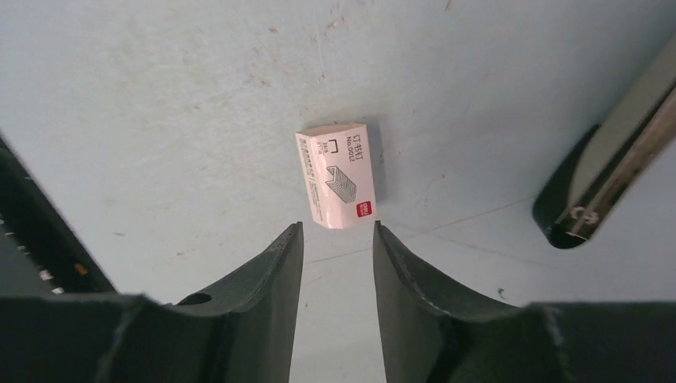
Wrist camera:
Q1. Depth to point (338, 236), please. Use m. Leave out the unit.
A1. 0.215

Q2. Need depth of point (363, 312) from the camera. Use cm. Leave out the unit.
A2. 24.2

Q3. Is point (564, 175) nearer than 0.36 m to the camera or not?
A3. Yes

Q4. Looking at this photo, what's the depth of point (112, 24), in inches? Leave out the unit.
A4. 6.4

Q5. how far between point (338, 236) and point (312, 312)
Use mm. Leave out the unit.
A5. 65

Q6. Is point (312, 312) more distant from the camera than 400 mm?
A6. No

